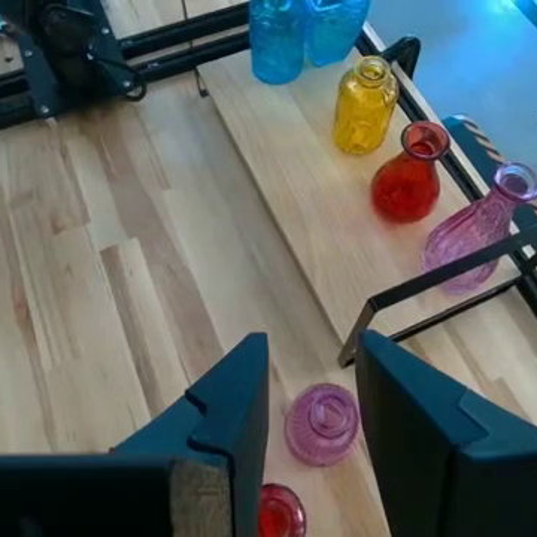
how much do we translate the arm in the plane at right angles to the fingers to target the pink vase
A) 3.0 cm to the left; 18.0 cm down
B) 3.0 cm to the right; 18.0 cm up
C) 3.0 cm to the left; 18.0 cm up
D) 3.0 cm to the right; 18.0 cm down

D

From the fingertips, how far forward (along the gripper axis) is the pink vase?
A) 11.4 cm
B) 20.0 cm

B

